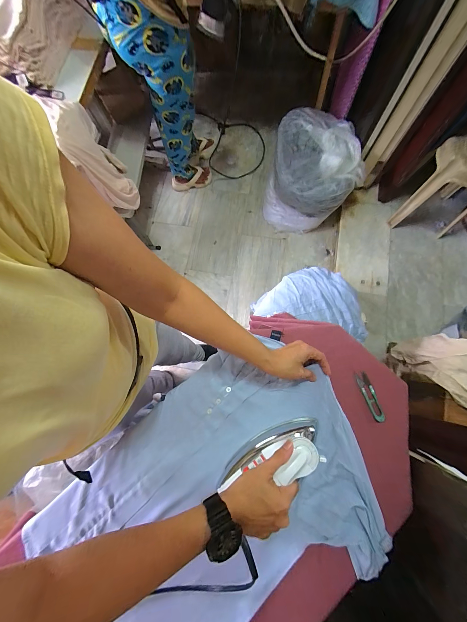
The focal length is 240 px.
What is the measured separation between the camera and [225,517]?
31.1 centimetres

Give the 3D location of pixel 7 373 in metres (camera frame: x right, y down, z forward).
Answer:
(-0.188, 0.052, 0.199)

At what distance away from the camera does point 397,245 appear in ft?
4.726

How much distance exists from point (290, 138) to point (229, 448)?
1.406m

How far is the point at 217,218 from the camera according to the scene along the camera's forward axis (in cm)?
156.1

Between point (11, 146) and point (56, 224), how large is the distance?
0.174 feet

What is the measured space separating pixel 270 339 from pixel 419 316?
122.0 centimetres

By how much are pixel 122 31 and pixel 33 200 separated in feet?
3.595

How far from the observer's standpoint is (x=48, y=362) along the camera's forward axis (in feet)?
0.718

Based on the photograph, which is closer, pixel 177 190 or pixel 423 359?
pixel 423 359

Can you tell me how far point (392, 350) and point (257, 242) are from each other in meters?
0.982

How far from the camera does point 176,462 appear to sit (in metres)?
0.489

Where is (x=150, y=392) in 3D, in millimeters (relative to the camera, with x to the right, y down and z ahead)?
(-300, 293, 860)

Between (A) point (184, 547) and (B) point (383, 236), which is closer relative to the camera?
(A) point (184, 547)

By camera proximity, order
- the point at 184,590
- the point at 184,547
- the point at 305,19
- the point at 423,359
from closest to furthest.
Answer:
the point at 184,547 < the point at 184,590 < the point at 423,359 < the point at 305,19

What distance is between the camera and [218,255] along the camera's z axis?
1.529 meters

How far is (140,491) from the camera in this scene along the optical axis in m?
0.482

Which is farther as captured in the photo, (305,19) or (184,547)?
(305,19)

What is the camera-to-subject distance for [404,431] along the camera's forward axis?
49.2cm

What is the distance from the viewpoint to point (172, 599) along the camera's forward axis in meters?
0.419

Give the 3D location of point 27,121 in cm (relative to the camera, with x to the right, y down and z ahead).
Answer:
(-13.9, -12.8, 16.1)

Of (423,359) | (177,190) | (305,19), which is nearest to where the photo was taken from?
(423,359)

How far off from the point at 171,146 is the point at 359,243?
1.224 m
